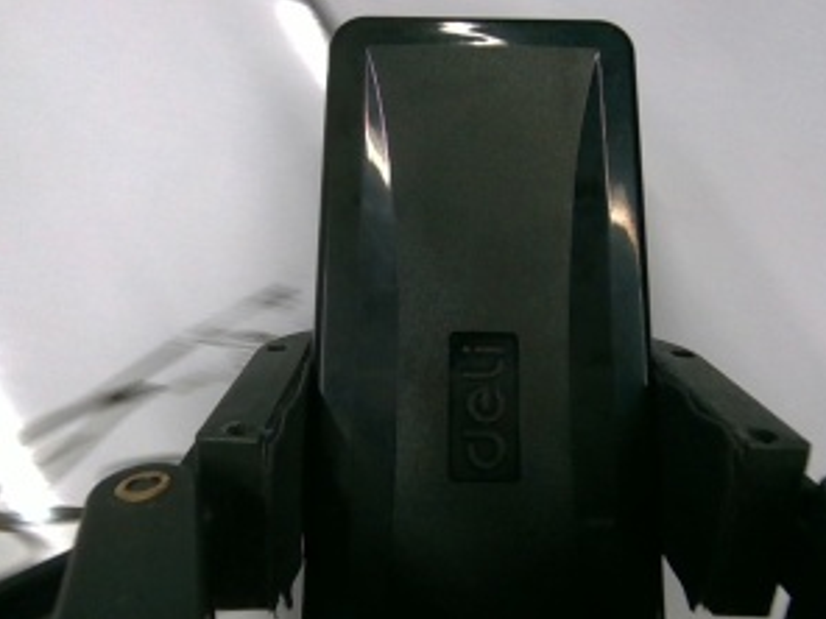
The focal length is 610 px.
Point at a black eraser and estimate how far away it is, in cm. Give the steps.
Location: (475, 333)
Endpoints: (316, 341), (646, 341)
Apparent size = 646 - 316 = 330 px
Real size: about 4.2 cm
Distance = focal length * real size / apparent size = 610 * 4.2 / 330 = 7.8 cm
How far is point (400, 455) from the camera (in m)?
0.073
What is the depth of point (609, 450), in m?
0.074
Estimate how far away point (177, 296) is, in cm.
11.6
